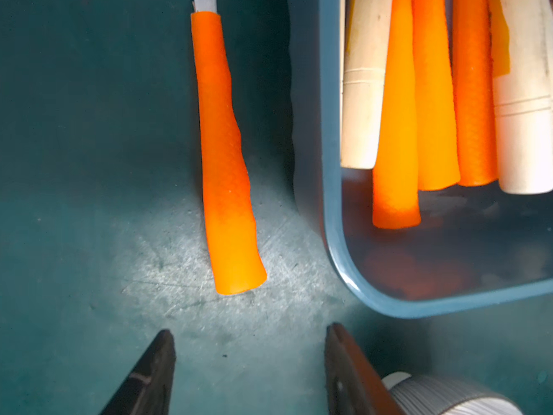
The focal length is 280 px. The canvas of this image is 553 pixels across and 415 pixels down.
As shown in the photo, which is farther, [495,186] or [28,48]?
[495,186]

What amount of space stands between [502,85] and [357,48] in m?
0.091

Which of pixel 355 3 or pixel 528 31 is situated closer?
pixel 355 3

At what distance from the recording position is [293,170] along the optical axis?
17.9cm

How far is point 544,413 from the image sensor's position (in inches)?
12.52

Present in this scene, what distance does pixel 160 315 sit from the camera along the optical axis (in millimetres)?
171

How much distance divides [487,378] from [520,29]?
0.261 m

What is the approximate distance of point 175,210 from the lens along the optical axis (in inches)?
6.31

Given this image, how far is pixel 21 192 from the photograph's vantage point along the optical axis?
0.131 metres

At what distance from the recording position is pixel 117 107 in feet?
0.455

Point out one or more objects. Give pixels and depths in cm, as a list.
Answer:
- loose sickle [224,156]: 15.1 cm
- box [330,208]: 11.1 cm

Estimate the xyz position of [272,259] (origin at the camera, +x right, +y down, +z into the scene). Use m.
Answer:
(-0.004, 0.031, 0.188)

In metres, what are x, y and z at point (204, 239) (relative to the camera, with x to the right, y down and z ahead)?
(-0.045, 0.018, 0.170)

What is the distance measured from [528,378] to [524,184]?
213 mm

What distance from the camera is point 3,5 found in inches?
4.46

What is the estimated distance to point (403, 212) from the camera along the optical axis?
18.0 cm

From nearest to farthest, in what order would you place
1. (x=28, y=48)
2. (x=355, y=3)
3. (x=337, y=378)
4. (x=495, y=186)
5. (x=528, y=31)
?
(x=337, y=378), (x=28, y=48), (x=355, y=3), (x=528, y=31), (x=495, y=186)

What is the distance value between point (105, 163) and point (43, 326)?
96 mm
